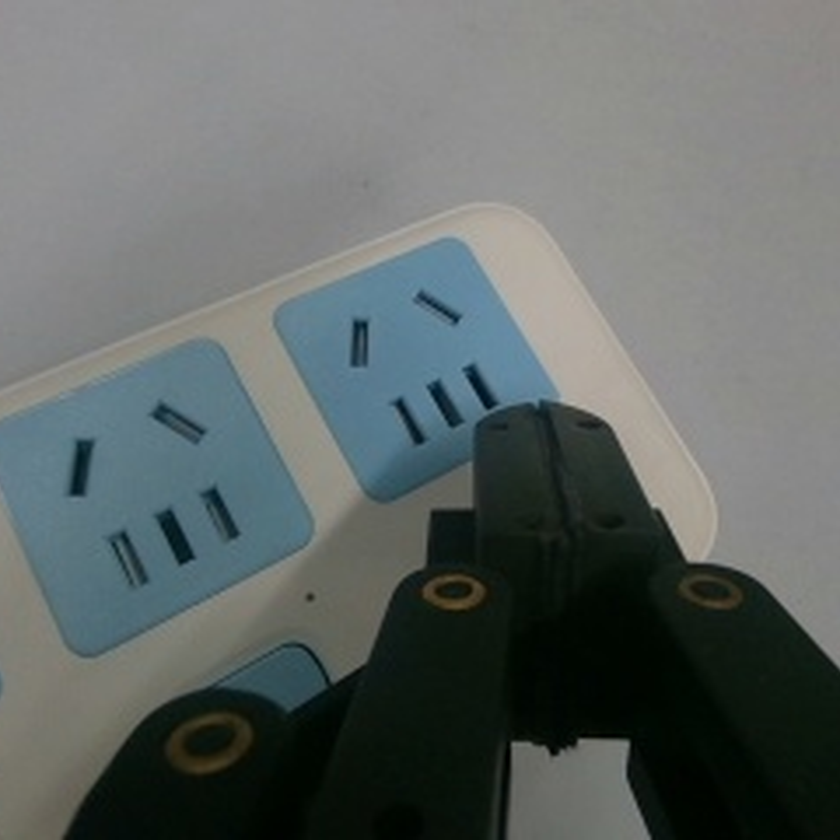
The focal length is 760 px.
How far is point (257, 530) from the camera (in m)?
0.105
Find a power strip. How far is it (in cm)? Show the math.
Position in the image: (26, 568)
Endpoints: (92, 353), (222, 674)
Size in pixels = sqrt((222 - 92)**2 + (674 - 353)**2) = 346 px
Actual size ~ 4.9 cm
Distance from the camera = focal length * actual size / size in pixels = 760 * 4.9 / 346 = 10.8 cm
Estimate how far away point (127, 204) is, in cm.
14.9
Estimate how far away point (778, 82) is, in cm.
19.0
